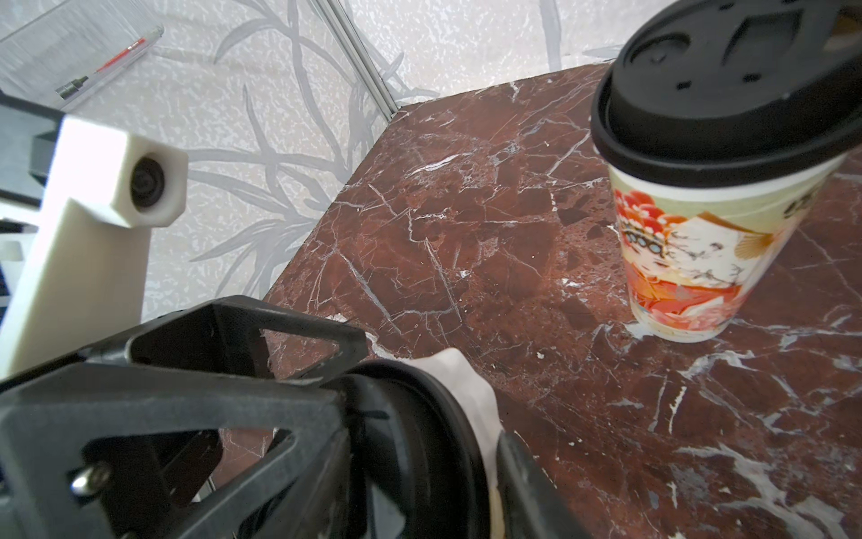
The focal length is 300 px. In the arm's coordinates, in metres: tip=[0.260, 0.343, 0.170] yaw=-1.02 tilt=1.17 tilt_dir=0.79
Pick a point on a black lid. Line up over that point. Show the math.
Black lid: pixel (420, 421)
Spot straight below the gripper: (422, 444)
Gap right in the image ~ 0.001 m
Gap up in the image ~ 0.005 m
Image right, in the arm's axes = (cos(yaw), sin(yaw)) = (cos(-1.02), sin(-1.02)) = (0.523, -0.852)
Image up, in the arm's axes = (-sin(yaw), cos(yaw)) = (0.852, 0.523)
Move = gap right * image right + gap up * image up = 0.001 * (0.523, -0.852) + 0.005 * (0.852, 0.523) = (0.005, 0.002) m
New position = tip + move = (0.260, 0.343) + (0.005, 0.002) = (0.265, 0.345) m
Distance to move = sqrt(0.005**2 + 0.002**2) = 0.005 m
Lined up before moving (within 0.02 m)? 0.005 < 0.02, so yes
